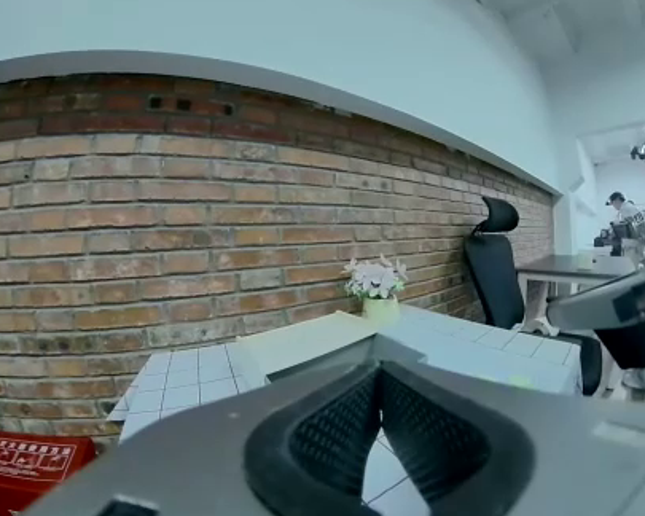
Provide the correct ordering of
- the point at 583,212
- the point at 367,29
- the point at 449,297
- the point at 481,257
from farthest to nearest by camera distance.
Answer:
the point at 583,212 → the point at 449,297 → the point at 481,257 → the point at 367,29

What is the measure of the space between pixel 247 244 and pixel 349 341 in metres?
0.379

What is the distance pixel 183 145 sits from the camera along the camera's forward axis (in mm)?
569

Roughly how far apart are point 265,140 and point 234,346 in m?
0.566

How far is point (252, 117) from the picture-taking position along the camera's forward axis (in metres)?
0.633

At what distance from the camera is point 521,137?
1165mm

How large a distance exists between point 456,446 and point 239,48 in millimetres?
742

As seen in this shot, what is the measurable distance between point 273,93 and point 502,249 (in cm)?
128.3

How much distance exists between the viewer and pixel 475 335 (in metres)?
0.516

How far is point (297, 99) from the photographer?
2.239 feet

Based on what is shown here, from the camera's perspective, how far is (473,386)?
2.75 inches

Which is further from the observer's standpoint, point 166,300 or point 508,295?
point 508,295

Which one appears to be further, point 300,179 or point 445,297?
point 445,297

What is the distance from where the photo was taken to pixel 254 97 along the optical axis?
2.063 ft

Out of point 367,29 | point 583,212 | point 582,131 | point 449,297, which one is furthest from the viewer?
point 583,212

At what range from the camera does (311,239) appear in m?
0.729

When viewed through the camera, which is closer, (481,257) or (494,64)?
(481,257)

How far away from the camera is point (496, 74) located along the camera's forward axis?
1029mm

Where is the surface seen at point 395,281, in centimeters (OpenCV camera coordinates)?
(20.4, 6.7, 65.3)

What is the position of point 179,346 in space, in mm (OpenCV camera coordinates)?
(-375, 228, 586)

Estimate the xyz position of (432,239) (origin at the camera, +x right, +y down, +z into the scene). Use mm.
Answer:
(470, -77, 958)

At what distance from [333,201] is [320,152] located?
164 millimetres

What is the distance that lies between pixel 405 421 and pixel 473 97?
1.371 meters
